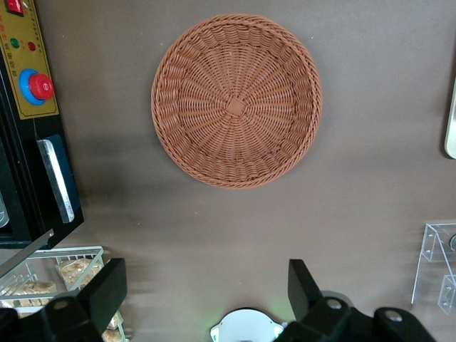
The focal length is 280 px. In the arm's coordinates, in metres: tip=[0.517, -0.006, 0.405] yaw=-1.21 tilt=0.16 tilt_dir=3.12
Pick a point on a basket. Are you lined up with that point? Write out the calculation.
Basket: pixel (236, 89)
Spot straight below the gripper: (234, 138)
Offset right in the image ≈ 0.005 m
Offset up in the image ≈ 0.092 m
Image right, in the arm's axes = (cos(yaw), sin(yaw)) = (cos(-1.21), sin(-1.21)) = (0.353, -0.936)
Image up, in the arm's axes = (-sin(yaw), cos(yaw)) = (0.936, 0.353)
Move = offset right × image right + offset up × image up = 0.005 × (0.353, -0.936) + 0.092 × (0.936, 0.353) = (0.088, 0.028) m
New position = tip + move = (0.517, -0.006) + (0.088, 0.028) = (0.605, 0.022) m
Distance to move = √(0.088² + 0.028²) = 0.092 m
Lined up (within 0.02 m)? 0.092 ≥ 0.02, so no
